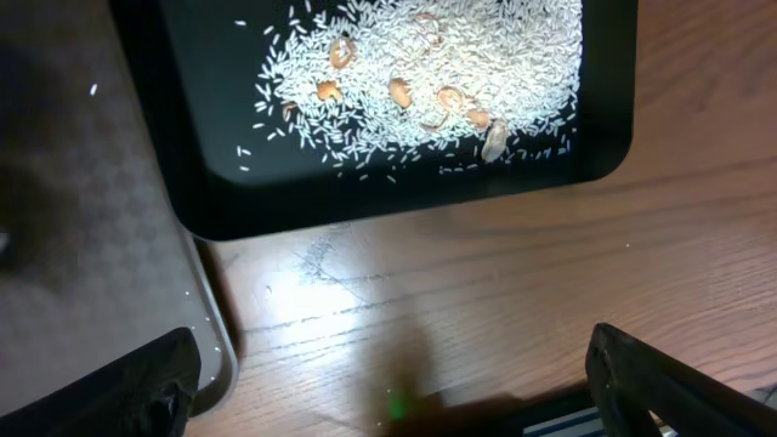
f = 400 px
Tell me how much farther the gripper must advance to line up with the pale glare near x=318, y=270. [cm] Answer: 17.1 centimeters
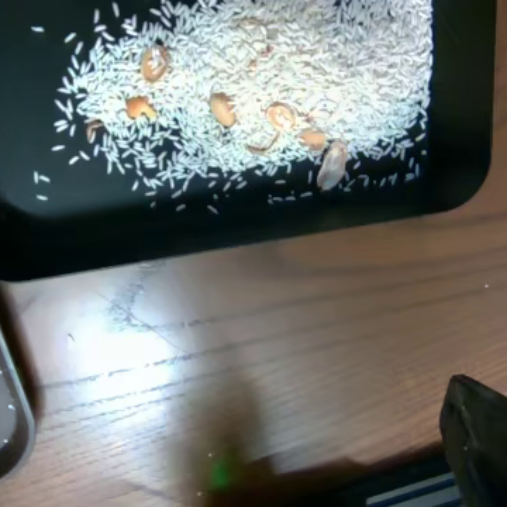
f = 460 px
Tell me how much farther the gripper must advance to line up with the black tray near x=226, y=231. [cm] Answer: 17.3 centimeters
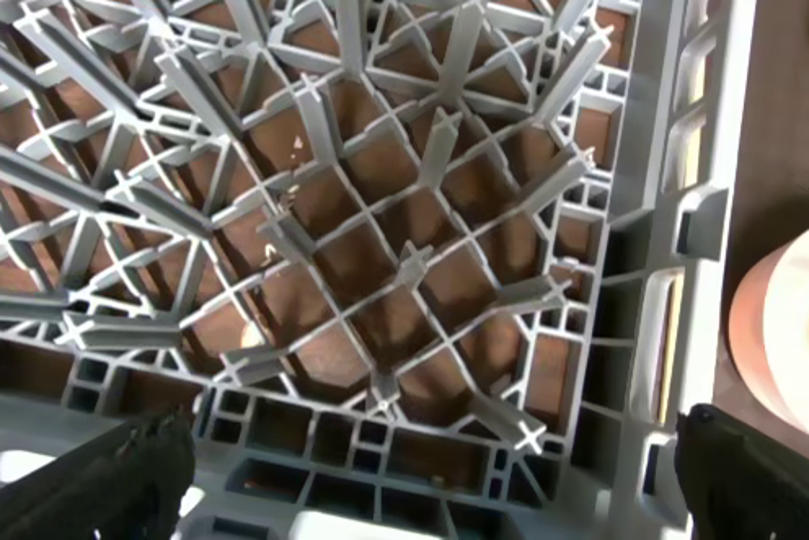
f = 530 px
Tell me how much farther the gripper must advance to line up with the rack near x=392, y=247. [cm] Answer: 17.9 centimeters
